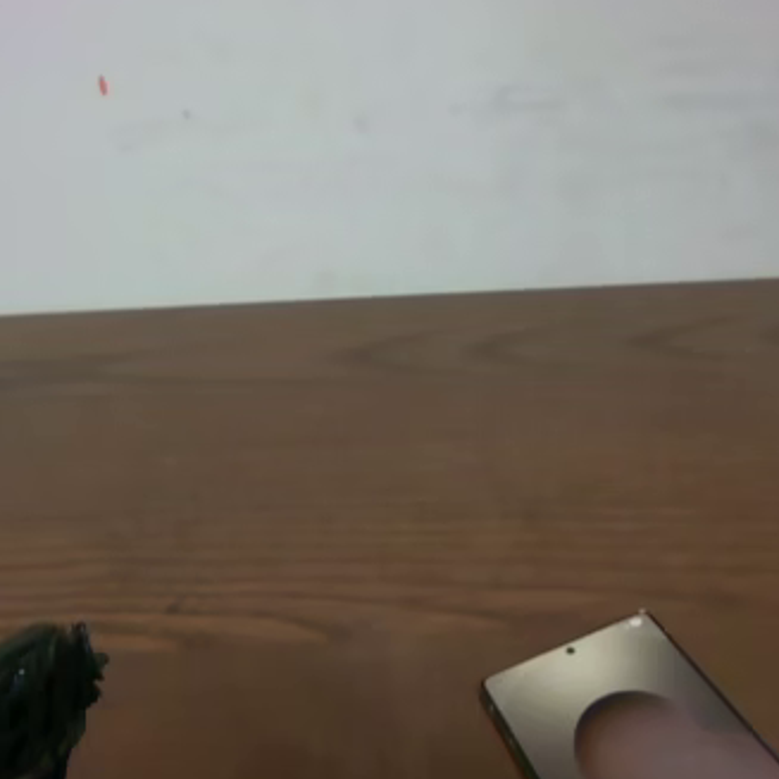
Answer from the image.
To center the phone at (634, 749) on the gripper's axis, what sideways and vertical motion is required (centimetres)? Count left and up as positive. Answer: (-6.2, -15.1)
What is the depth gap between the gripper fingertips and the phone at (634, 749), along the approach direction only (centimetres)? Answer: 11.2
